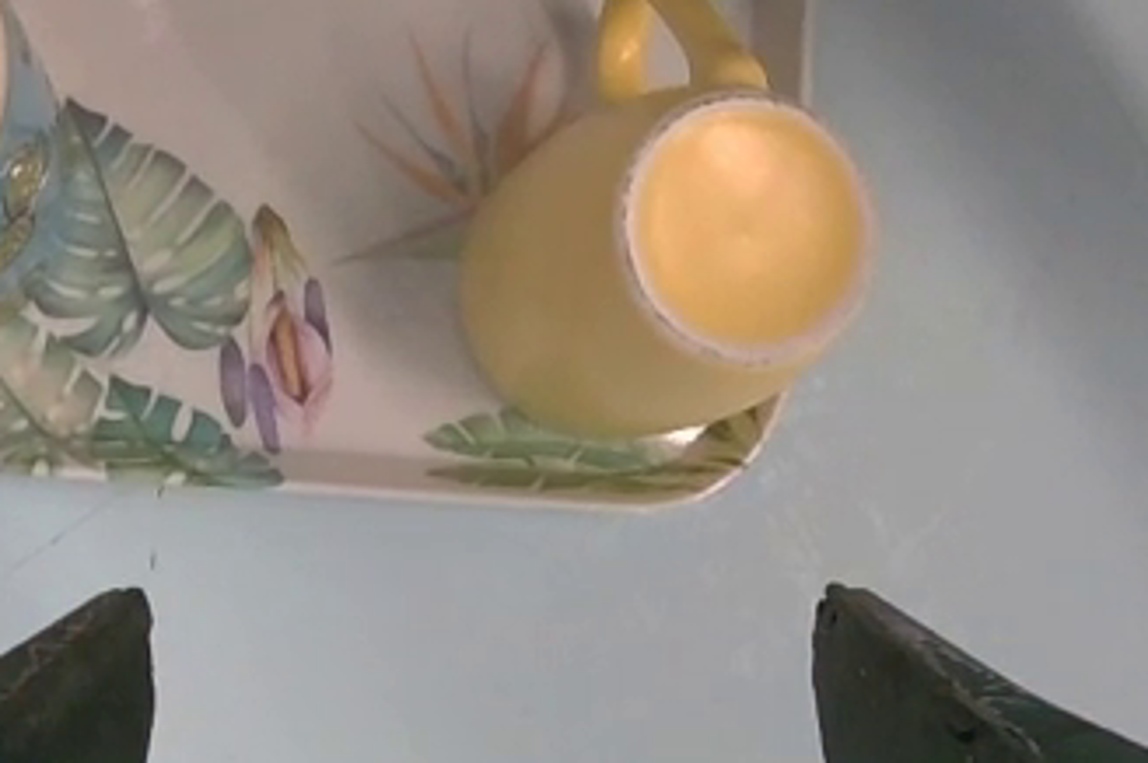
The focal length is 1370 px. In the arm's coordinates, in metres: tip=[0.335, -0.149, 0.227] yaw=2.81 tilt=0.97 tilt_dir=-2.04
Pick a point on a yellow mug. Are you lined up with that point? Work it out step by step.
Yellow mug: pixel (677, 253)
Where the gripper would land if lowered straight down: (344, 584)
Offset right in the picture ≈ 0.058 m
Offset up in the picture ≈ 0.067 m
Picture right, in the arm's axes = (cos(yaw), sin(yaw)) = (cos(2.81), sin(2.81)) = (-0.946, 0.326)
Picture up, in the arm's axes = (-sin(yaw), cos(yaw)) = (-0.326, -0.946)
Move = offset right · picture right + offset up · picture up = 0.058 · (-0.946, 0.326) + 0.067 · (-0.326, -0.946) = (-0.077, -0.044) m
Target = tip + move = (0.335, -0.149) + (-0.077, -0.044) = (0.258, -0.193) m
Distance to move = √((-0.077)² + (-0.044)²) = 0.089 m
Lined up (within 0.02 m)? 0.089 ≥ 0.02, so no
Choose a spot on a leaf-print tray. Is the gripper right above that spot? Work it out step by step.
Leaf-print tray: pixel (334, 29)
Where the gripper would land if lowered straight down: (344, 584)
Offset right in the picture ≈ -0.003 m
Offset up in the picture ≈ 0.146 m
Picture right, in the arm's axes = (cos(yaw), sin(yaw)) = (cos(2.81), sin(2.81)) = (-0.946, 0.326)
Picture up, in the arm's axes = (-sin(yaw), cos(yaw)) = (-0.326, -0.946)
Move = offset right · picture right + offset up · picture up = -0.003 · (-0.946, 0.326) + 0.146 · (-0.326, -0.946) = (-0.045, -0.139) m
Target = tip + move = (0.335, -0.149) + (-0.045, -0.139) = (0.290, -0.288) m
Distance to move = √((-0.045)² + (-0.139)²) = 0.146 m
Lined up (within 0.02 m)? 0.146 ≥ 0.02, so no
